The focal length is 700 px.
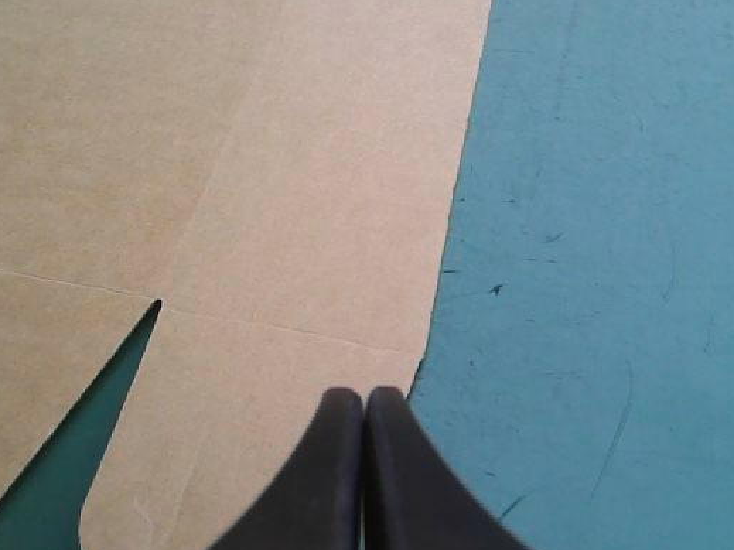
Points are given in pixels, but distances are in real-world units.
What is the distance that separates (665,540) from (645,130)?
0.552ft

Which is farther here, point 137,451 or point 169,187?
point 169,187

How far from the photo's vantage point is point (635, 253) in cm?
27.5

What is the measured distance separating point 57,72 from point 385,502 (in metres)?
0.30

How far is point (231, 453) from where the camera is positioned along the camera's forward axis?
0.776 feet

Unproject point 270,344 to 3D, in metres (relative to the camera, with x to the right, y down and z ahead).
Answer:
(-0.035, 0.025, 0.255)

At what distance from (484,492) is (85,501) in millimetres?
130

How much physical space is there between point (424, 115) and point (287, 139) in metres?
0.06

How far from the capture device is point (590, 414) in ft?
0.80

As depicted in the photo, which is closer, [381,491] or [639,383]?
[381,491]

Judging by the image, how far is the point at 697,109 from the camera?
0.31 meters

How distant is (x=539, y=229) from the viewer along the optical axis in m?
0.28

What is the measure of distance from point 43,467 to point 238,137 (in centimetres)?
15.0

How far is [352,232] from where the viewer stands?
0.915 feet

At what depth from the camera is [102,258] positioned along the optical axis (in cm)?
27.3

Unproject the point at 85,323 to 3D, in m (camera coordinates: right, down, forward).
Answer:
(-0.105, 0.018, 0.259)

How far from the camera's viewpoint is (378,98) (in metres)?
0.31

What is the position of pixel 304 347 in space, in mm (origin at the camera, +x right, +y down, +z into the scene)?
(-23, 26, 255)

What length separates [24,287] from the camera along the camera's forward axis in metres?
0.27

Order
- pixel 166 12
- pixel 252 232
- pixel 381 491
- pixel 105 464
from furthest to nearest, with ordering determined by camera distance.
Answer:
1. pixel 166 12
2. pixel 252 232
3. pixel 105 464
4. pixel 381 491

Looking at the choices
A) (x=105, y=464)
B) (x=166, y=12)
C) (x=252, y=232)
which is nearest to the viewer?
(x=105, y=464)

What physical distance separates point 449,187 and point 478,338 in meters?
0.07

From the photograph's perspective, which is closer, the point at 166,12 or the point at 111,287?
the point at 111,287
